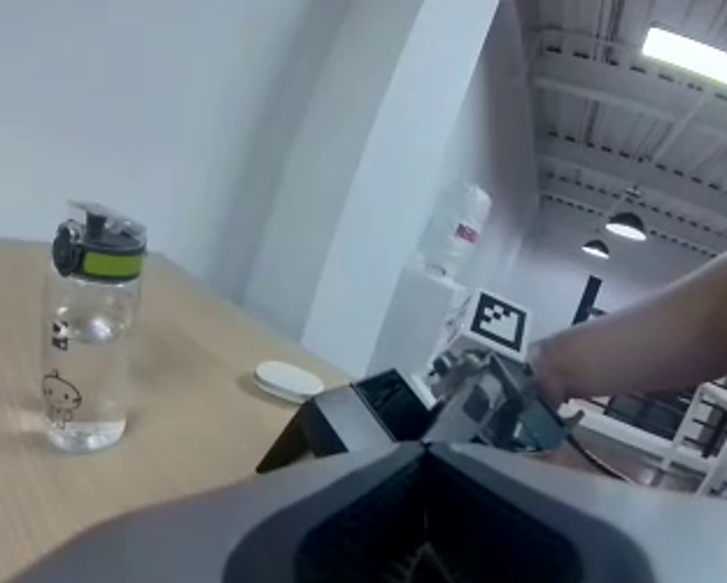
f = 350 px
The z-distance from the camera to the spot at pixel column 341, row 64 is 0.854 m.
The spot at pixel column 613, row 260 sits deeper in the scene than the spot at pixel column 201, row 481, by 3.483 m.
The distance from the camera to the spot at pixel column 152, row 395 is 0.295 m.
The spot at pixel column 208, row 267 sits 0.879 m from the camera.
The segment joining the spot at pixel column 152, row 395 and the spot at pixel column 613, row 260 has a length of 4.769 m.
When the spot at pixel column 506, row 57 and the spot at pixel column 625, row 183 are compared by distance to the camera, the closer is the spot at pixel column 506, row 57.
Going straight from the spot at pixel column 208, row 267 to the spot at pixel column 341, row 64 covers 0.642 m.
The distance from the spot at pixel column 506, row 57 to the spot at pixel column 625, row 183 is 2.490 m.
